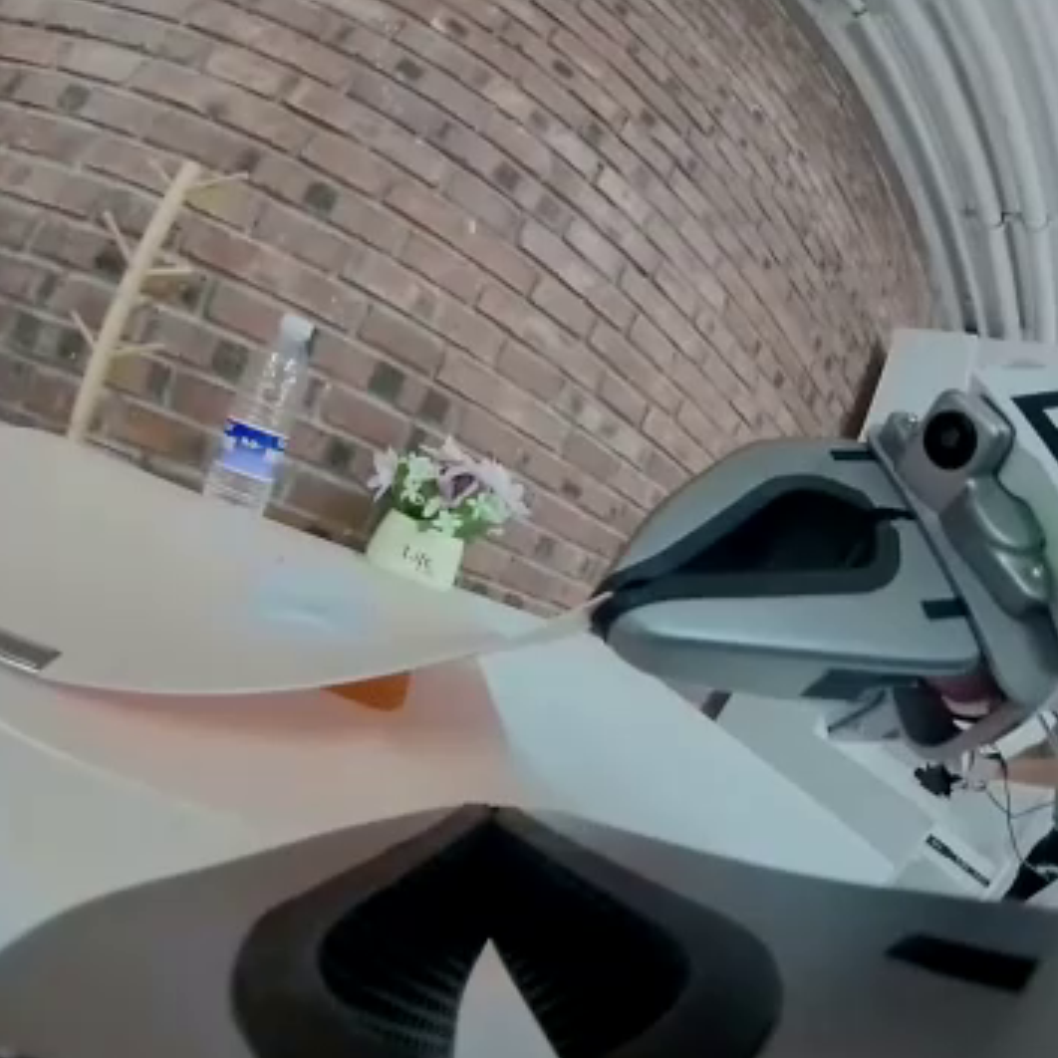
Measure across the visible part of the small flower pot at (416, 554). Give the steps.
Physical span ≈ 11.7 cm
Opposite edges: (373, 532), (455, 570)
Span in the image = √((455 − 373)² + (570 − 532)²) = 90 px
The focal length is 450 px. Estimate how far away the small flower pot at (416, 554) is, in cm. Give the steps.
Distance from the camera = focal length × physical span ÷ span in the image = 450 × 11.7 ÷ 90 = 58.5 cm
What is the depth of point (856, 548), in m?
0.12
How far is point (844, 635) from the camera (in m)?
0.10
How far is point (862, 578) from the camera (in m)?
0.10
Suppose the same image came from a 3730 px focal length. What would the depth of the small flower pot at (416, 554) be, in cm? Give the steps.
Distance from the camera = focal length × physical span ÷ span in the image = 3730 × 11.7 ÷ 90 = 484.9 cm
